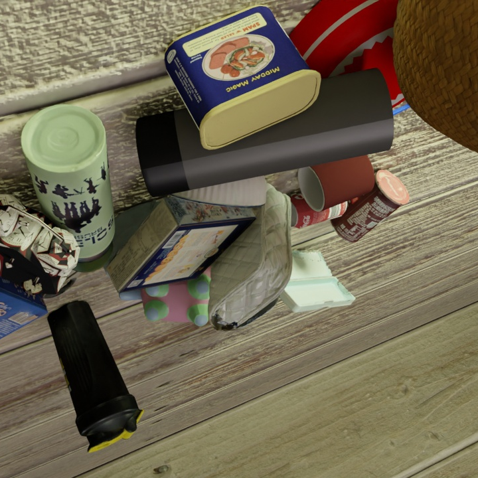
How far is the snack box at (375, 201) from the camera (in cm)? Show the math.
Opposite edges: (399, 179), (341, 237)
True size parallel to the image plane ≈ 14.2 cm
Size in the image = sqrt((399 - 341)^2 + (237 - 179)^2) = 82 px
Focal length ≈ 610 px
Distance = focal length * true size / size in the image = 610 * 14.2 / 82 = 105.6 cm
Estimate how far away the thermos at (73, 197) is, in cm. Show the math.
Opposite edges: (53, 106), (101, 266)
True size parallel to the image plane ≈ 17.7 cm
Size in the image = sqrt((101 - 53)^2 + (266 - 106)^2) = 167 px
Distance = focal length * true size / size in the image = 610 * 17.7 / 167 = 64.7 cm
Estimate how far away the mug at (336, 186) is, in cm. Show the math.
Opposite edges: (300, 191), (374, 176)
True size parallel to the image plane ≈ 11.1 cm
Size in the image = sqrt((374 - 300)^2 + (191 - 176)^2) = 76 px
Distance = focal length * true size / size in the image = 610 * 11.1 / 76 = 89.1 cm
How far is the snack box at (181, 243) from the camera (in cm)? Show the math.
Opposite edges: (112, 243), (256, 215)
True size parallel to the image plane ≈ 18.3 cm
Size in the image = sqrt((256 - 112)^2 + (243 - 215)^2) = 147 px
Distance = focal length * true size / size in the image = 610 * 18.3 / 147 = 75.9 cm
